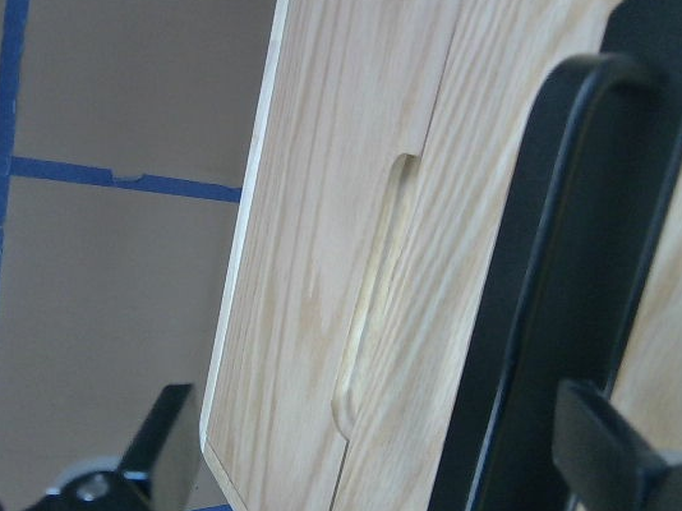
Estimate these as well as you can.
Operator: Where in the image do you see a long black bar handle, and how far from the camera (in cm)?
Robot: (528,332), 13.4 cm
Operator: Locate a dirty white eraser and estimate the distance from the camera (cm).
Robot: I can't find the dirty white eraser in this picture.
